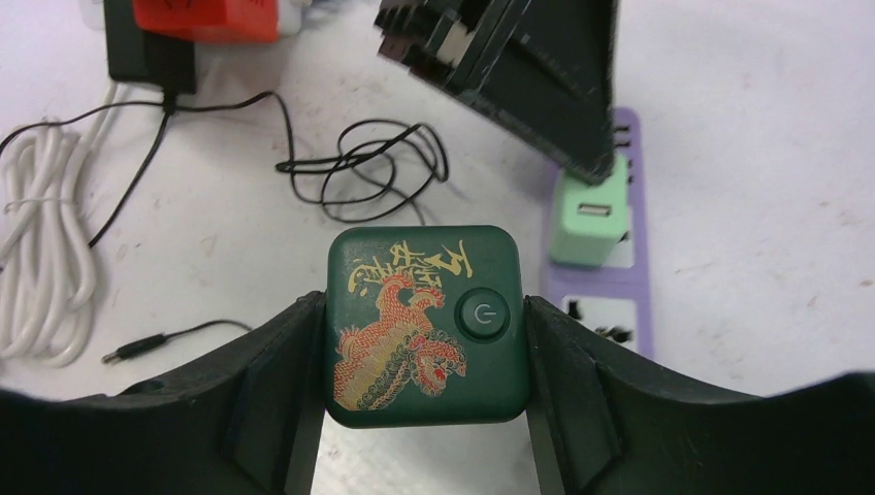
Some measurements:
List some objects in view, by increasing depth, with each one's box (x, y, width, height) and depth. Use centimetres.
- light green plug adapter: [549, 154, 79, 112]; 17.9 cm
- purple power strip: [542, 108, 111, 251]; 20.9 cm
- white coiled cable: [0, 111, 107, 256]; 26.9 cm
- black power adapter: [103, 0, 94, 95]; 28.0 cm

